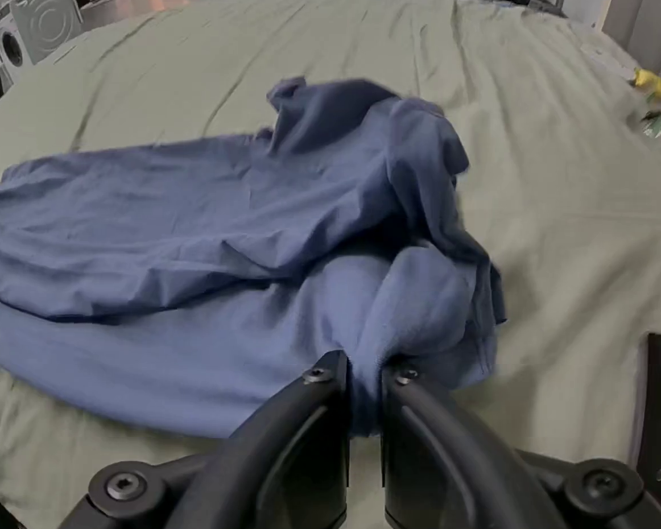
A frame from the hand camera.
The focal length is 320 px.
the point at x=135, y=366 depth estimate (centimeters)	18.9
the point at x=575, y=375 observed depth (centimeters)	18.8
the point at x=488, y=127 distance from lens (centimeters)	32.0
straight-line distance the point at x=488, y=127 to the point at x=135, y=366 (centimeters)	40.9
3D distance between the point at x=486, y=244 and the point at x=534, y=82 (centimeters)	33.8
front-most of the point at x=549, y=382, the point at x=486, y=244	point at x=549, y=382
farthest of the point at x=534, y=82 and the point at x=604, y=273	point at x=534, y=82
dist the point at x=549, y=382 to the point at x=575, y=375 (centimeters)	2.4
